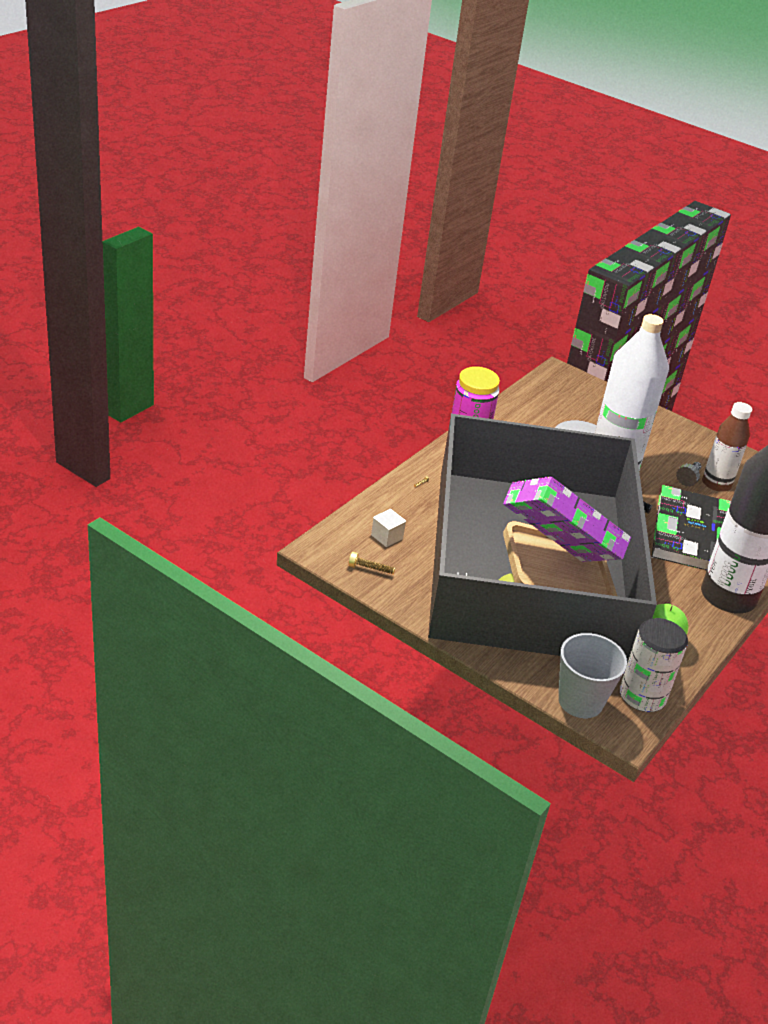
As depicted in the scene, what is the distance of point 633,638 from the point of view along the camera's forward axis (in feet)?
5.767

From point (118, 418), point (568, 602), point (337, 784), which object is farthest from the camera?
point (118, 418)

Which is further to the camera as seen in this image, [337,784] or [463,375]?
[463,375]

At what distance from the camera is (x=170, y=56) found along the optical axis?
6073 millimetres

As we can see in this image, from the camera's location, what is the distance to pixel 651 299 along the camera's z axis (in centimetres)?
328.1

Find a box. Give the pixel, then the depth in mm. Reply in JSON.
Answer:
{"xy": [567, 520], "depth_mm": 1761}

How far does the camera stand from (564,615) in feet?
5.715

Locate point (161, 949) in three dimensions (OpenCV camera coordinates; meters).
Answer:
(-0.344, 0.676, 1.939)

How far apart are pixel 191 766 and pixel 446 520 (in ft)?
1.644

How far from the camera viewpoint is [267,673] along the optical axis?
4.651ft

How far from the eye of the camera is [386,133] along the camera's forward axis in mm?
3657

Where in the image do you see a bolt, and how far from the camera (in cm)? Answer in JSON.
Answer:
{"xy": [689, 474], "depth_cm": 213.4}

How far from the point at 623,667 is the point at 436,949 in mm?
445

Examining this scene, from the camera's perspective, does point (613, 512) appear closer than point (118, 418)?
Yes

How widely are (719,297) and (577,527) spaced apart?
3.218 m

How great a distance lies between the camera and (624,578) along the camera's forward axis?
192.8cm

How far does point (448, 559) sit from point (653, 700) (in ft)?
1.288

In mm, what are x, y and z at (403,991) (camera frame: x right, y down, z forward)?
(24, 593, 1553)

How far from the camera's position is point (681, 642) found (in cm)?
165.9
